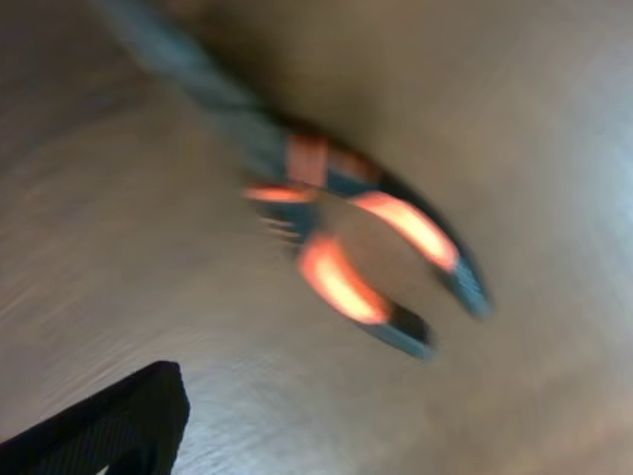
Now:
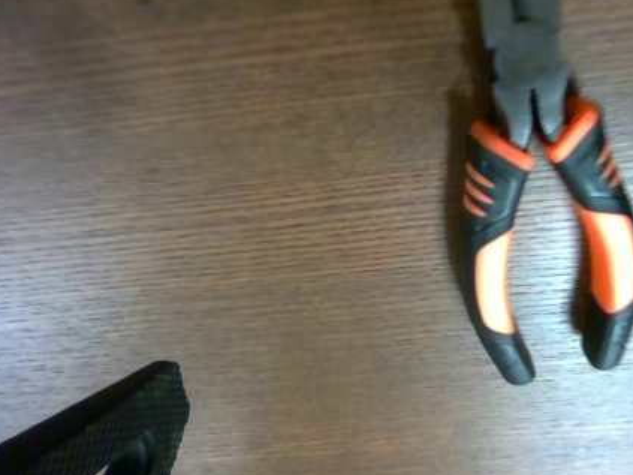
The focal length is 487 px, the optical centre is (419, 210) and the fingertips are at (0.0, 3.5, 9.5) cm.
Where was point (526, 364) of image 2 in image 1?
[419, 339]
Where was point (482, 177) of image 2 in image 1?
[280, 221]
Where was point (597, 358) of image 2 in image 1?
[475, 314]
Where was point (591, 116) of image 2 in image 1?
[321, 138]
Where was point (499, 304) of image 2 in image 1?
[356, 302]
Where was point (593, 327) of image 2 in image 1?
[453, 288]
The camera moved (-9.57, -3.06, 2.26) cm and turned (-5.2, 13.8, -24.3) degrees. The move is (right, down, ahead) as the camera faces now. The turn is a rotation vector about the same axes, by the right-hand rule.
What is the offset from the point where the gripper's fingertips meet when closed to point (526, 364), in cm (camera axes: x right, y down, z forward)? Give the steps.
In image 1: (419, 339)
Lens distortion: small
Without the rotation = (419, 339) rotated by (5.2, -13.8, 24.3) degrees = (258, 262)
Parallax in x = 258 - 526 = -268 px
Pixels from centre = 258 - 419 = -161 px
Depth = (focal length × move right - pixels from centre × move ahead) / parallax = (487 × (-9.57) - (-161) × 2.26) / (-268) = (-4660.59 - (-363.86)) / (-268) = -4296.73 / (-268) = 16.0 cm
Right of the camera = (x - centre x) × depth / focal length = (526 - 419) × 16.0 / 487 = 3.5 cm
Down from the camera = (y - centre y) × depth / focal length = (364 - 210) × 16.0 / 487 = 5.1 cm
From the fingertips = (right, down, depth) - fingertips = (3.5, 5.1, 16.0) - (0.0, 3.5, 9.5) = (3.5, 1.6, 6.5) cm
Would the fingertips close on that exact spot? no
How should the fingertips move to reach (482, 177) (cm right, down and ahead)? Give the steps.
In image 1: (280, 221)
Lens distortion: small
Without the rotation = (280, 221) rotated by (5.2, -13.8, 24.3) degrees = (162, 85)
Parallax in x = 162 - 482 = -320 px
Pixels from centre = 162 - 419 = -257 px
Depth = (focal length × move right - pixels from centre × move ahead) / parallax = (487 × (-9.57) - (-257) × 2.26) / (-320) = (-4660.59 - (-580.82)) / (-320) = -4079.77 / (-320) = 12.7 cm
Right of the camera = (x - centre x) × depth / focal length = (482 - 419) × 12.7 / 487 = 1.6 cm
Down from the camera = (y - centre y) × depth / focal length = (177 - 210) × 12.7 / 487 = -0.9 cm
From the fingertips = (right, down, depth) - fingertips = (1.6, -0.9, 12.7) - (0.0, 3.5, 9.5) = (1.6, -4.4, 3.2) cm
Would the fingertips close on that exact spot? no
